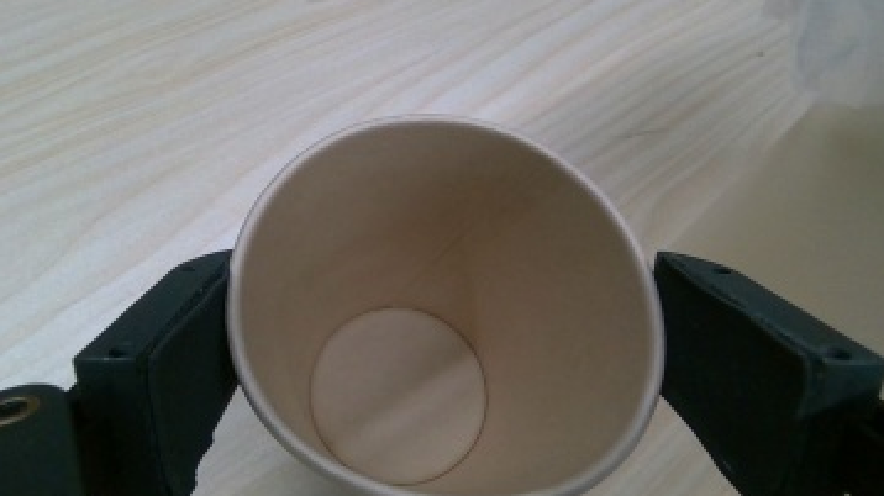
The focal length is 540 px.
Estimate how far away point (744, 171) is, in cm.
22.3
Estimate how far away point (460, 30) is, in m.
0.245
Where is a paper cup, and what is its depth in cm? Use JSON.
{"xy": [445, 319], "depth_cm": 16.5}
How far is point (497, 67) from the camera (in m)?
0.236
